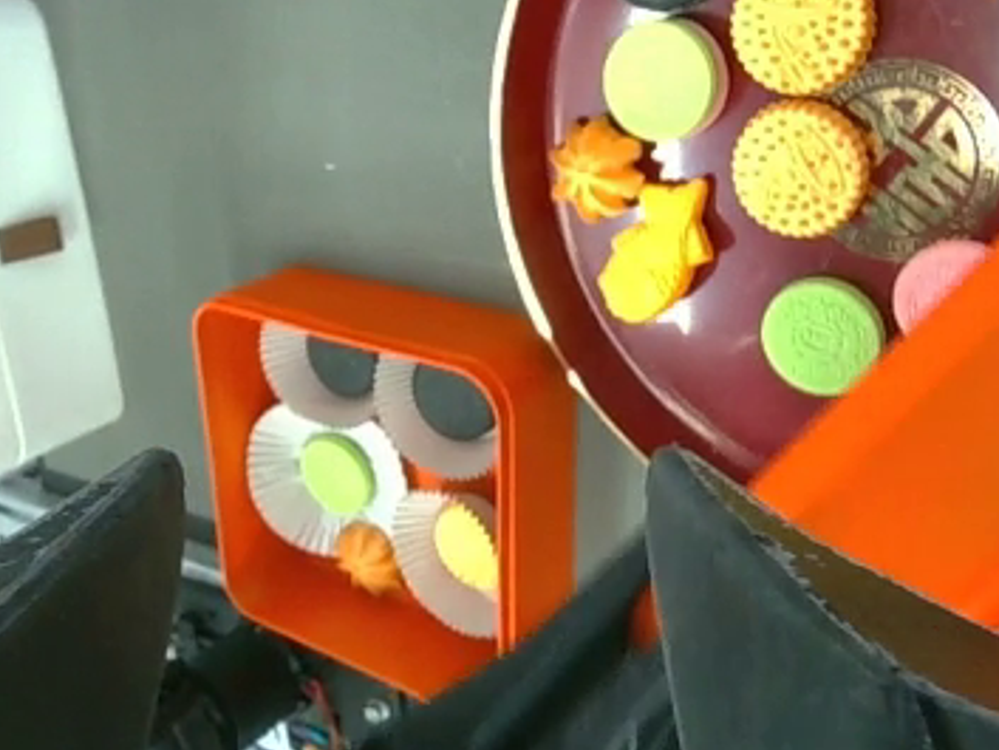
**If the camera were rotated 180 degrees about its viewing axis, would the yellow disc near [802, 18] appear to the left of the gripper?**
Yes.

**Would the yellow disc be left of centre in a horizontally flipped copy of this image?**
Yes.

